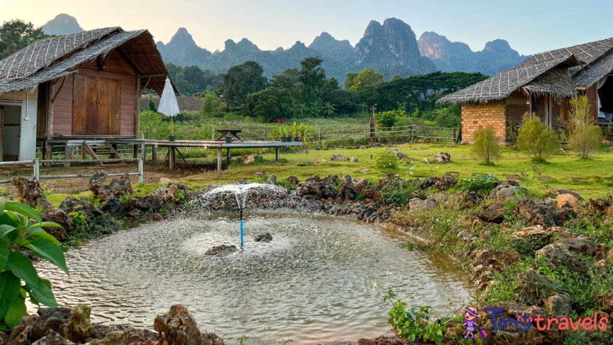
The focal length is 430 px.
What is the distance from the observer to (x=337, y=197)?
9070mm

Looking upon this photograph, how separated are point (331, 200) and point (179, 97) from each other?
148 ft

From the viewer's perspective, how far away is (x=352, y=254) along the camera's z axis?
19.0 feet

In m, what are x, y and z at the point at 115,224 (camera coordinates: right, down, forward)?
(-3.19, 0.87, 7.15)

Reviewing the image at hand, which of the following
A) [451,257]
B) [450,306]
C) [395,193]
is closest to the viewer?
[450,306]

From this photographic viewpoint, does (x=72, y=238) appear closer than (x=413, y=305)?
No

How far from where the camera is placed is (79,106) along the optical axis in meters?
14.8

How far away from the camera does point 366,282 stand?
15.5 ft

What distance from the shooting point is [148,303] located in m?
4.11

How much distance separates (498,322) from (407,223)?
13.5ft

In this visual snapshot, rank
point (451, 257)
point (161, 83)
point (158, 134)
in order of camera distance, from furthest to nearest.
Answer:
point (158, 134) > point (161, 83) > point (451, 257)

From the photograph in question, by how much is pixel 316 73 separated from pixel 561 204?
53475 mm

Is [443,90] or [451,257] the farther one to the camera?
[443,90]

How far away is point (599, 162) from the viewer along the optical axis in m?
12.2

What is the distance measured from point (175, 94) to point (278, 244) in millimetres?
13634

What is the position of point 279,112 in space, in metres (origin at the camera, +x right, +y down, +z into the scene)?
(-2.79, -6.17, 43.94)

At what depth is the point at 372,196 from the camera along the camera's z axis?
29.1 ft

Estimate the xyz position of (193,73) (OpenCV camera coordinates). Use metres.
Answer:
(-20.37, -17.79, 76.94)

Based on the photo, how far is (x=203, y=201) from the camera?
9023 mm

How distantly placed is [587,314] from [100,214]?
6900mm

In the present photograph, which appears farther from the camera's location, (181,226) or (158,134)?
(158,134)

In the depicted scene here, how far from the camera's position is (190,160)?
52.5ft

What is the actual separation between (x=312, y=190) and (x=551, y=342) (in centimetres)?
648
